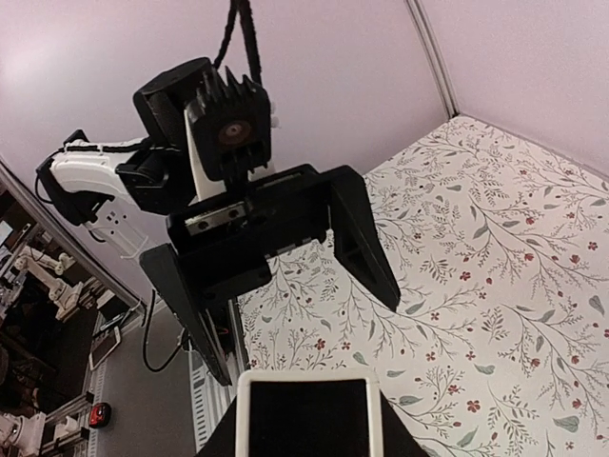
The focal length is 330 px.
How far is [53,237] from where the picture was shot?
24.78 inches

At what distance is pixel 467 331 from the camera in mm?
386

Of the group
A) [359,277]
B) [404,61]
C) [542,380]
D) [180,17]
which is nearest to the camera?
[359,277]

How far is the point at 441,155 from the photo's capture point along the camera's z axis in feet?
2.224

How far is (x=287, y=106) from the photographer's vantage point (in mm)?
694

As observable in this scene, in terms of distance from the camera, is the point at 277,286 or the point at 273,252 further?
the point at 277,286

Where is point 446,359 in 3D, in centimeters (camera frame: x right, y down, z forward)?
(18.5, 17.4, 37.6)

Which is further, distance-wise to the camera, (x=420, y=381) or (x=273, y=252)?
(x=420, y=381)

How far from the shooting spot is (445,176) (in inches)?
24.48

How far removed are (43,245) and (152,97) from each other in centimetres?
95.5

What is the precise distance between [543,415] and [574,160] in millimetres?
465

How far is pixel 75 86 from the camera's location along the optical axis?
1.700 ft

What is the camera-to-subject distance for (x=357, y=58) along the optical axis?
2.240ft

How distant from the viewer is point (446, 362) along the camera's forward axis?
37.3 centimetres

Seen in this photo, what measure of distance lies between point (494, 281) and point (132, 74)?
2.475 ft

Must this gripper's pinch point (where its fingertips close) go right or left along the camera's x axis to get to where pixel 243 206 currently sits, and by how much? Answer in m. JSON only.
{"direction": "left", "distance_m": 0.039}

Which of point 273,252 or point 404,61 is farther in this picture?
point 404,61

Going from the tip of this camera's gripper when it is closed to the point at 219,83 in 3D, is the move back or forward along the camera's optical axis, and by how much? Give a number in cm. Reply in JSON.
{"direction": "forward", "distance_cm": 3.3}

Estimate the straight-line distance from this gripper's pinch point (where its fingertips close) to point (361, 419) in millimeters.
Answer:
42

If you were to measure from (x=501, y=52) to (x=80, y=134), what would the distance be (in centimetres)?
76.4

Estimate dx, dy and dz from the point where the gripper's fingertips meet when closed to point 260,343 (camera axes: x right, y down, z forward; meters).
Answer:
(-0.083, 0.157, 0.462)

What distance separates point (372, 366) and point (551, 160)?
0.505 m

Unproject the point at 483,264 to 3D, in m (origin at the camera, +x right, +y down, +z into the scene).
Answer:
(0.271, 0.057, 0.443)

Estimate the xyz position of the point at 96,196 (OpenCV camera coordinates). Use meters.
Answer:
(-0.322, -0.046, 0.428)

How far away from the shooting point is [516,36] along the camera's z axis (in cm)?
44.4

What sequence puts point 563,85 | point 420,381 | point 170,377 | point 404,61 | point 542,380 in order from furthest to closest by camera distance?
1. point 404,61
2. point 170,377
3. point 563,85
4. point 420,381
5. point 542,380

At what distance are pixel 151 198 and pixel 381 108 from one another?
640mm
